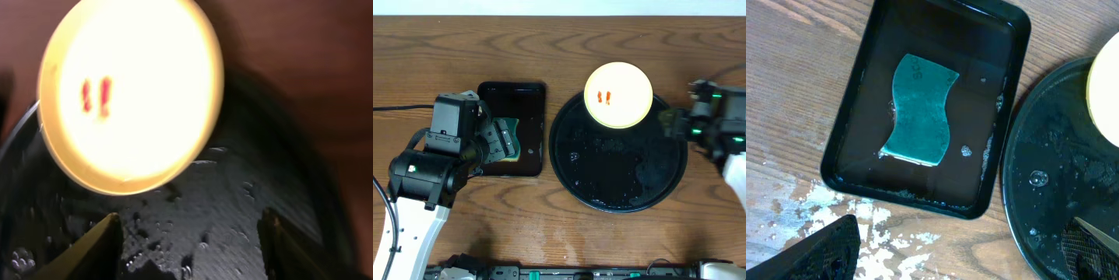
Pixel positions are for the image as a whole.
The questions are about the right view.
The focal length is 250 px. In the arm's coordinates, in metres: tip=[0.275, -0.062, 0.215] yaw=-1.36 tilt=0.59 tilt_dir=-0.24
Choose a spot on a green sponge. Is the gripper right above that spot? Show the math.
Green sponge: pixel (918, 110)
Where the gripper would land: (910, 180)
Offset right in the picture ≈ 0.006 m
Offset up in the picture ≈ 0.082 m
Picture right, in the arm's axes = (cos(yaw), sin(yaw)) = (cos(-1.36), sin(-1.36)) = (0.209, -0.978)
Picture up, in the arm's axes = (-sin(yaw), cos(yaw)) = (0.978, 0.209)
Move = offset right · picture right + offset up · picture up = 0.006 · (0.209, -0.978) + 0.082 · (0.978, 0.209) = (0.081, 0.011) m
New position = tip + move = (0.275, -0.062) + (0.081, 0.011) = (0.356, -0.051) m
Length of the move = √(0.081² + 0.011²) = 0.082 m
Lined up (within 0.02 m)? 0.082 ≥ 0.02, so no
